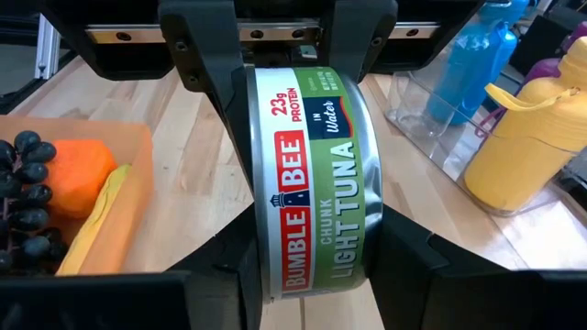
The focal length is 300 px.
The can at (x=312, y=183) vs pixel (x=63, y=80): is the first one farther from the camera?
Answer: nope
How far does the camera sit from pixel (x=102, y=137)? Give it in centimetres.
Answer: I'd estimate 29.0 centimetres.
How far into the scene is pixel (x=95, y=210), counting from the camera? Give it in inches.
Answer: 9.7 inches.
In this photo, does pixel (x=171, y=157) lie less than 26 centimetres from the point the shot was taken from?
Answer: nope
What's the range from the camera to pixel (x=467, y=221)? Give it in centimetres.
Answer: About 33.2 centimetres.
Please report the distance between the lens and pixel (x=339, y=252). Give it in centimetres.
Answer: That's 8.5 centimetres.
